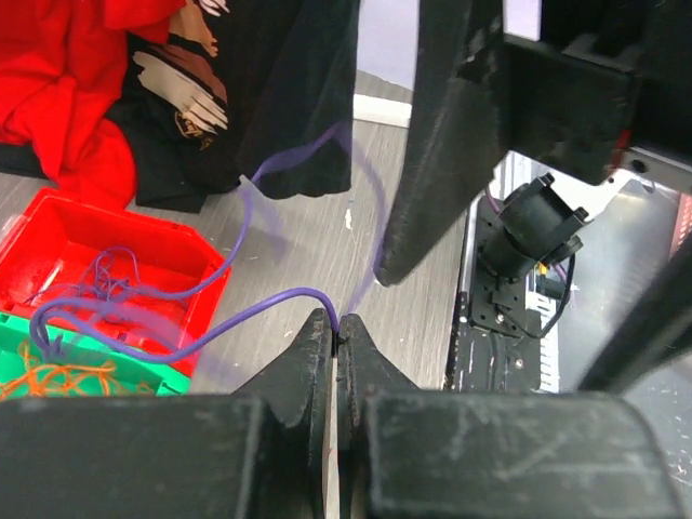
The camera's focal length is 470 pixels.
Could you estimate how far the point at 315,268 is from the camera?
roughly 21.1 in
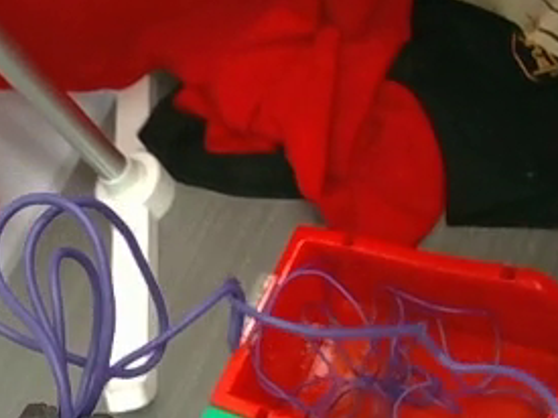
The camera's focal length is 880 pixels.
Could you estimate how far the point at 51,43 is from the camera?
roughly 24.0 in
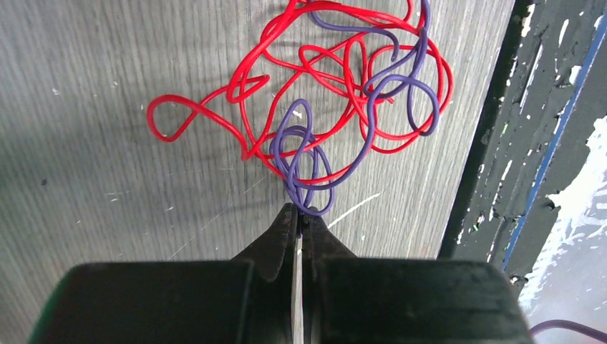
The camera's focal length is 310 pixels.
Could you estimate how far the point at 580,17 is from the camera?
roughly 6.8 in
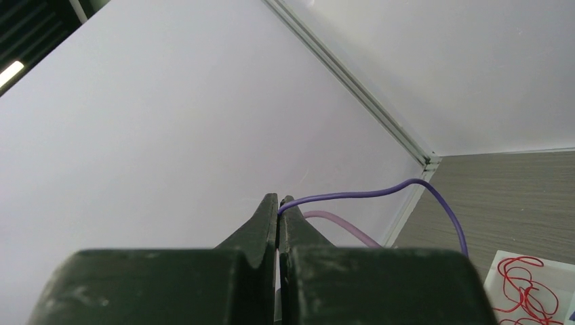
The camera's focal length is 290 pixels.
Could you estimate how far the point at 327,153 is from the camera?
roughly 33.8 in
